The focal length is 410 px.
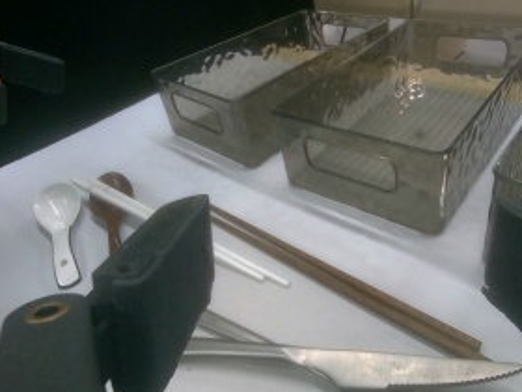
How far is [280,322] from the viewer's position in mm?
267

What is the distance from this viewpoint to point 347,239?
0.310m

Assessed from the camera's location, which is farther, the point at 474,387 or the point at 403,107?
the point at 403,107

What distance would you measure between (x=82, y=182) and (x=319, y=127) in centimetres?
27.8

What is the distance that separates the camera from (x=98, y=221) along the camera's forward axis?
15.75 inches

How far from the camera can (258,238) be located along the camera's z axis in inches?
13.09

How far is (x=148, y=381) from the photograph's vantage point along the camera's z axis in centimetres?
7.6

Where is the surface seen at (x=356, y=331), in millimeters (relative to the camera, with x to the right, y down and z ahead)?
(60, 85, 248)

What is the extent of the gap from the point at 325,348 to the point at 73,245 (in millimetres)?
250

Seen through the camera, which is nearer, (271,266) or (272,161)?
(271,266)

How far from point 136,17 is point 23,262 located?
60.0 centimetres

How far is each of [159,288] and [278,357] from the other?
17.6 cm

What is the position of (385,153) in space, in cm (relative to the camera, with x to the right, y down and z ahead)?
(8.7, -2.9, 27.4)

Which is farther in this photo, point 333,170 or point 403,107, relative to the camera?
point 403,107

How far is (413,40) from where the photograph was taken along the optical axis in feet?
1.531

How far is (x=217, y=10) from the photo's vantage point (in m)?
0.898

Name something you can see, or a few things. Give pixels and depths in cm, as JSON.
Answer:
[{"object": "knife", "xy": [385, 368], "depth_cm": 20.7}]

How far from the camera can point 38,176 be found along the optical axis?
49.1 cm
